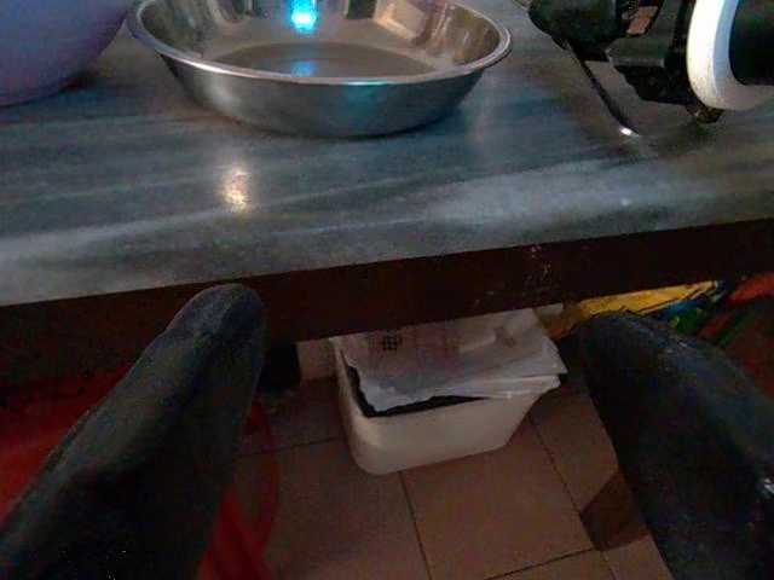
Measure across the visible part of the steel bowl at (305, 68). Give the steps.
Actual size ~ 12.0 cm
Edge pixels: (169, 68), (485, 68)
Apparent size = 485 - 169 = 316 px
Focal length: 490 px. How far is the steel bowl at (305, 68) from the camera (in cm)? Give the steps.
Distance = focal length * actual size / apparent size = 490 * 12.0 / 316 = 18.6 cm
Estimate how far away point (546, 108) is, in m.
0.224
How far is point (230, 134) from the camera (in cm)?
18.4
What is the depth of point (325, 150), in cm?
18.2
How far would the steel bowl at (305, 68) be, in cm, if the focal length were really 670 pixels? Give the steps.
Distance = focal length * actual size / apparent size = 670 * 12.0 / 316 = 25.4 cm
